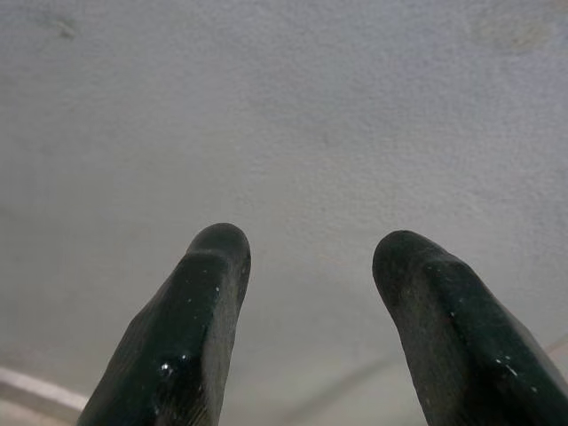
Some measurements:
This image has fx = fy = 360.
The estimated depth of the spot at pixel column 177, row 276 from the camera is 0.069 m.
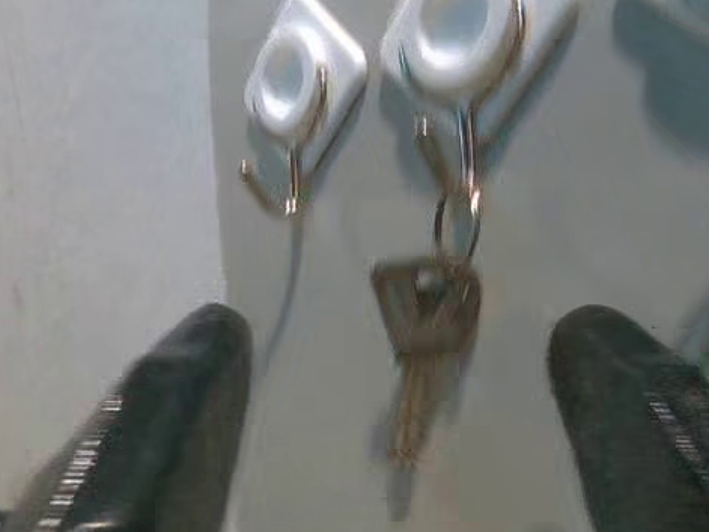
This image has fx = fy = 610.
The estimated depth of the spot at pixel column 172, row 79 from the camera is 0.258 m.
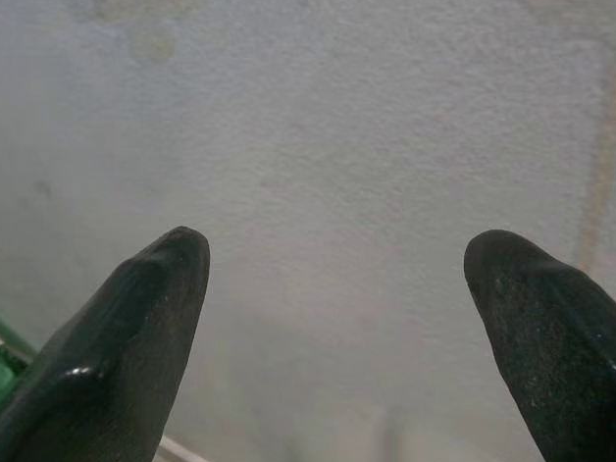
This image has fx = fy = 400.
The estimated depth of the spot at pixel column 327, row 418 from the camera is 0.376 m.
